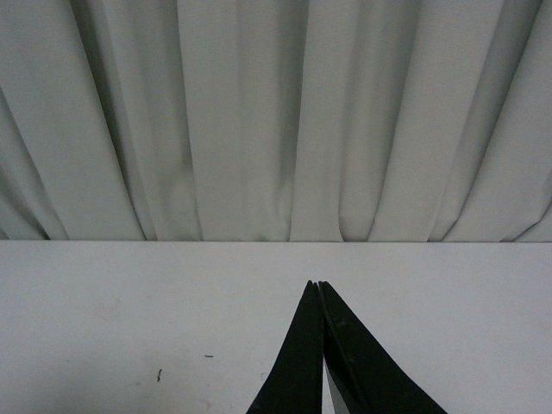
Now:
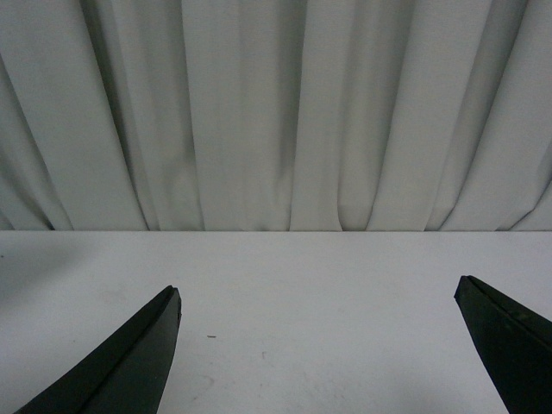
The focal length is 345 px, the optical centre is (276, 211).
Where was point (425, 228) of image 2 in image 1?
[428, 239]
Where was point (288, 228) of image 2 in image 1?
[288, 239]
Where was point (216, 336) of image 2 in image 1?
[213, 356]
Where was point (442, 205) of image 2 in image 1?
[447, 216]
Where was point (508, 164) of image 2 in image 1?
[515, 175]
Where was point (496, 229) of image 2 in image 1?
[501, 240]
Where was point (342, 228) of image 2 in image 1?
[344, 239]
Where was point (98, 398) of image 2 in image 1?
on the gripper
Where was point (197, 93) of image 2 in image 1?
[194, 103]
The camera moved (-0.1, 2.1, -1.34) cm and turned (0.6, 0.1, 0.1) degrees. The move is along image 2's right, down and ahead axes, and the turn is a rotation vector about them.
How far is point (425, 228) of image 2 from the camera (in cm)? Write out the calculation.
Match in image 1: (428, 239)
Lens distortion: small
Corrected for the turn = (428, 239) rotated by (-0.6, -0.1, -0.1) degrees = (427, 242)
Shift in y = 242 − 228 = 14 px
Pixels from centre = 242 − 211 = 31 px
Depth = (focal length × move down − pixels from centre × move ahead) / shift = (345 × 2.1 − 31 × (-1.34)) / 14 = (724.5 − (-41.54)) / 14 = 766.04 / 14 = 54.7 cm
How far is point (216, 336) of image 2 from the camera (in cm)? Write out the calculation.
Match in image 1: (213, 356)
Lens distortion: small
Corrected for the turn = (213, 356) rotated by (-0.6, -0.1, -0.1) degrees = (212, 360)
Shift in y = 360 − 336 = 24 px
Pixels from centre = 360 − 211 = 149 px
Depth = (focal length × move down − pixels from centre × move ahead) / shift = (345 × 2.1 − 149 × (-1.34)) / 24 = (724.5 − (-199.66)) / 24 = 924.16 / 24 = 38.5 cm
